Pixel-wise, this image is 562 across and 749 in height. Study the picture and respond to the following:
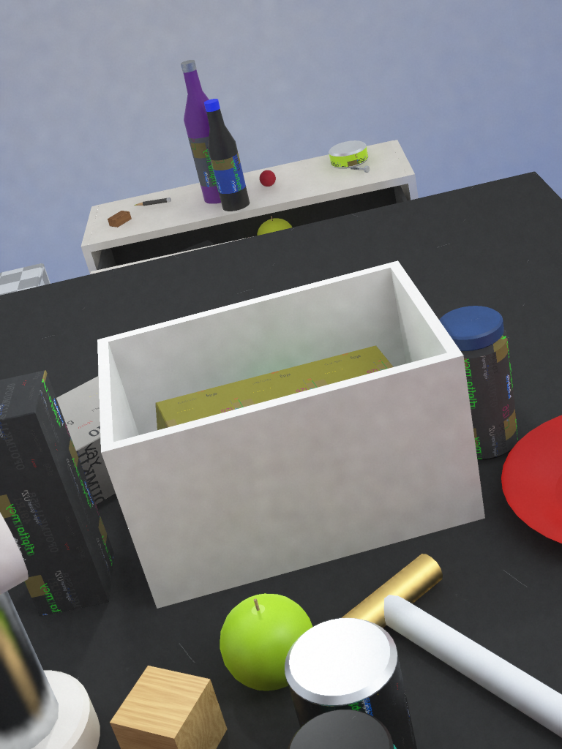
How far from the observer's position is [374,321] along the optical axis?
1027 millimetres

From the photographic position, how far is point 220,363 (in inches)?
40.20

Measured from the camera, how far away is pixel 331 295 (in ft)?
3.299

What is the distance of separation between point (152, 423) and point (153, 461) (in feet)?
0.676

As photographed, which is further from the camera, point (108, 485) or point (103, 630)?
point (108, 485)

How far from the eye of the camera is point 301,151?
10.438 feet

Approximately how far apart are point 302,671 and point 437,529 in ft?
0.946

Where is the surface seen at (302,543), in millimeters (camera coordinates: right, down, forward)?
(19, 147, 903)

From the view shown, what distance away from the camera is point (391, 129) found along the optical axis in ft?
10.381

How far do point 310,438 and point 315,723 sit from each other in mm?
274

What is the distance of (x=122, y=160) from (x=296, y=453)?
2464mm

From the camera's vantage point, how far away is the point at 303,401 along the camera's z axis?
0.834 metres

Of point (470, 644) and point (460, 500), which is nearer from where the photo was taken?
point (470, 644)

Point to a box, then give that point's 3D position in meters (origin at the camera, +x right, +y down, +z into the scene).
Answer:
[50,500], at (-0.193, 0.105, 0.870)

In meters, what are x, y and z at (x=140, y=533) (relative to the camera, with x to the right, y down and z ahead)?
(-0.117, 0.133, 0.869)

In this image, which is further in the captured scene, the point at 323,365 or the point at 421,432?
the point at 323,365

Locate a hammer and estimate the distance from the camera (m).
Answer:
[455,644], 0.773 m

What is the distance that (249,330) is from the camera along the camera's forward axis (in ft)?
3.310

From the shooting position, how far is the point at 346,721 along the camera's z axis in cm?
62.5
